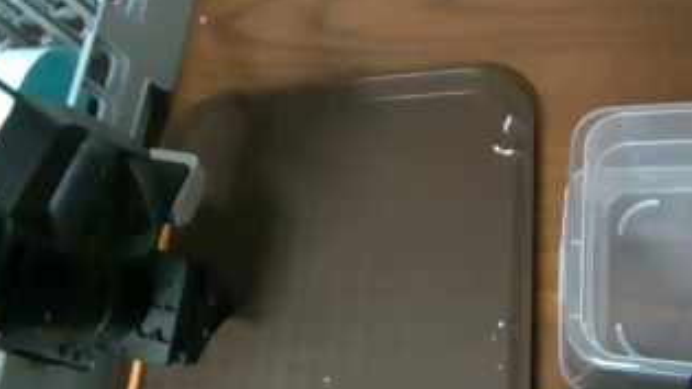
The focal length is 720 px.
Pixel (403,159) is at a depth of 513 millimetres.
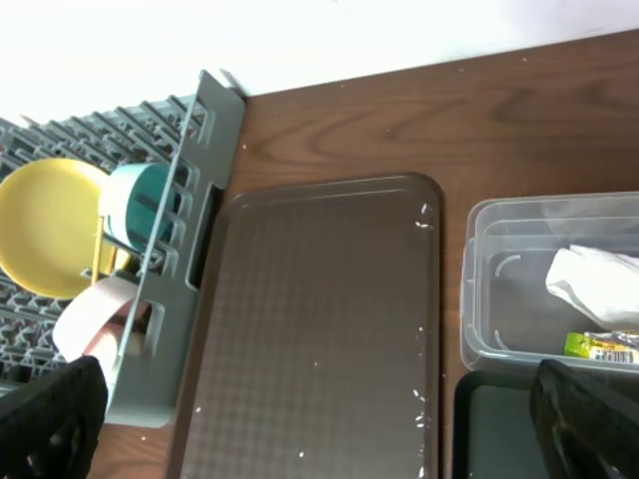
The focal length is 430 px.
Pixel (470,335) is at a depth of 423 millimetres.
